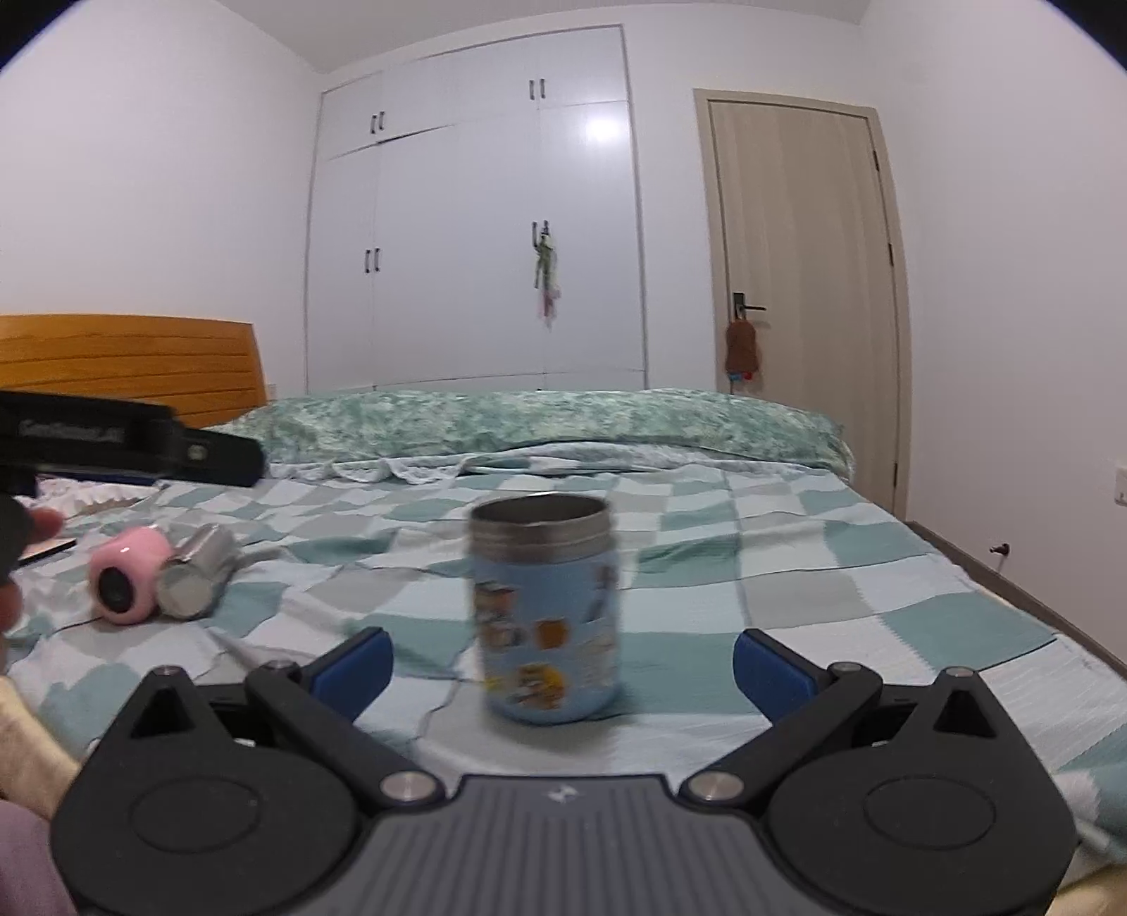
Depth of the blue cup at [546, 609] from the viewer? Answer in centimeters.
Approximately 24.0 centimeters.

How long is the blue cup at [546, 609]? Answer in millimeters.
Approximately 127 millimeters.

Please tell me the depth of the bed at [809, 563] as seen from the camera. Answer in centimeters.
Approximately 43.8 centimeters.

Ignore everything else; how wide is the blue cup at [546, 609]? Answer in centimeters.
Approximately 7.3 centimeters.

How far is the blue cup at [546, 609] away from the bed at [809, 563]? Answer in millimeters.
Approximately 303 millimeters.

